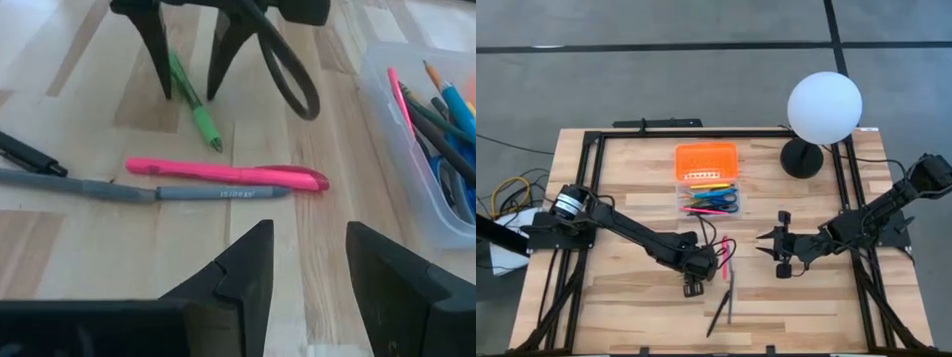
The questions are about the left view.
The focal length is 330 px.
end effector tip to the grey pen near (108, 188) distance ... 15 cm
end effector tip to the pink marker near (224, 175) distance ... 13 cm
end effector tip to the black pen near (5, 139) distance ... 21 cm
